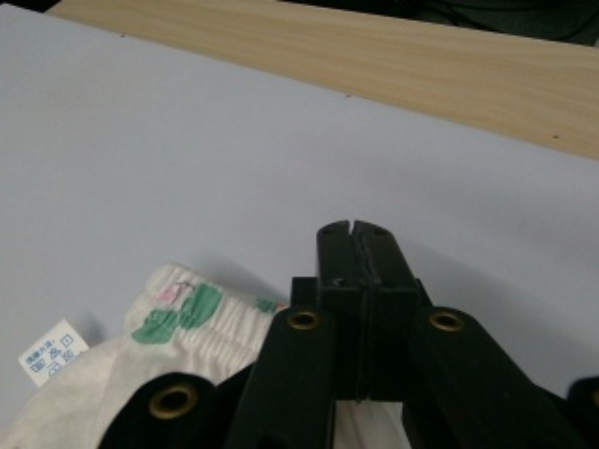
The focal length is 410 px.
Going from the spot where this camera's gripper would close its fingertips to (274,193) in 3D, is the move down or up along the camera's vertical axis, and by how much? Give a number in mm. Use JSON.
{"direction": "up", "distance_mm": 20}

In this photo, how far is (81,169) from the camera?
22.4 cm

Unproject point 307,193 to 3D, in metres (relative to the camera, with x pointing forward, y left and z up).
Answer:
(0.173, -0.004, 0.013)

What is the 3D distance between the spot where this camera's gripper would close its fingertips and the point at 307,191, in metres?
0.065

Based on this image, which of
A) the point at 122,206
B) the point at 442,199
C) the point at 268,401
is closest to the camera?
the point at 268,401

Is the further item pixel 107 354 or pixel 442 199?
pixel 442 199

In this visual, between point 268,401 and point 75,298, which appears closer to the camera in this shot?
point 268,401

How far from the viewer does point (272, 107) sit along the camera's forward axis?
0.696 feet

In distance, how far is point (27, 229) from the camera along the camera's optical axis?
207 mm

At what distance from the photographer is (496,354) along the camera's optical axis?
0.061 metres

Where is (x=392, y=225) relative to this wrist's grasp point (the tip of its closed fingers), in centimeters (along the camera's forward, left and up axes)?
(4.1, -2.3, 0.6)

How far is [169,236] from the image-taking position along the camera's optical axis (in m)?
0.180

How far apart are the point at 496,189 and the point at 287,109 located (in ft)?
0.357

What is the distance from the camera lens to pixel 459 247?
0.462 ft

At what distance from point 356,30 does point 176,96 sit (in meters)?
0.127

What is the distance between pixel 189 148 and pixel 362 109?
89 millimetres

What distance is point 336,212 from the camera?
16.3cm

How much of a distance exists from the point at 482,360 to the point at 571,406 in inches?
0.48

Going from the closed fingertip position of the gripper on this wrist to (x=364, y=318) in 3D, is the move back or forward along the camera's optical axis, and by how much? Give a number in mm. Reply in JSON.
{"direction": "back", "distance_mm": 36}

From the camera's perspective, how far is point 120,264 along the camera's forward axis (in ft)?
0.583

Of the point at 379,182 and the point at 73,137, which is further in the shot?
the point at 73,137

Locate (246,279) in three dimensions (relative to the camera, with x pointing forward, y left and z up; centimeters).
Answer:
(15.7, 2.0, -2.1)

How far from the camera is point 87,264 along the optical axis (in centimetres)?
18.3

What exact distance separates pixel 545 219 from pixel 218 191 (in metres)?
0.132

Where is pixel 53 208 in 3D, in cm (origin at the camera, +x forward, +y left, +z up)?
(21.2, 12.6, 0.8)

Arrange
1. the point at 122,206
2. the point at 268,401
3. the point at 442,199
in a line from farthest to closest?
1. the point at 122,206
2. the point at 442,199
3. the point at 268,401

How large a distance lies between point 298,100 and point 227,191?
0.210 ft
